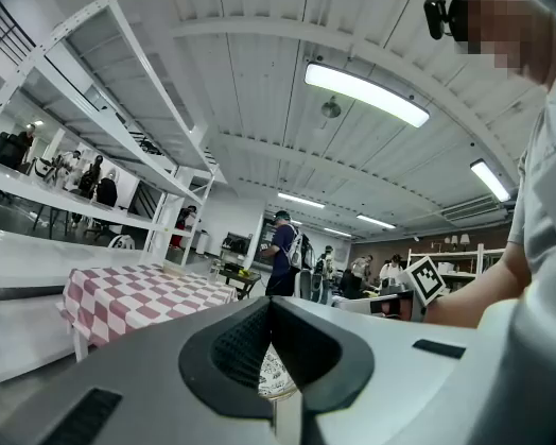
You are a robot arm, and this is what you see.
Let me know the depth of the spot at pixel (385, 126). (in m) The camera is 1.710 metres from the spot at pixel (385, 126).
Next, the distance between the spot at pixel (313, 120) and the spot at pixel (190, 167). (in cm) I'd say 181.5 centimetres.
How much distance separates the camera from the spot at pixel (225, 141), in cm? Roughly 271.7 centimetres from the viewpoint.
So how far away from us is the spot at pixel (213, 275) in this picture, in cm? It's roughly 107.2 centimetres from the lens.
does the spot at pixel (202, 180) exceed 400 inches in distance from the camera No
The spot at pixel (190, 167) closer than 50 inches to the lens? No
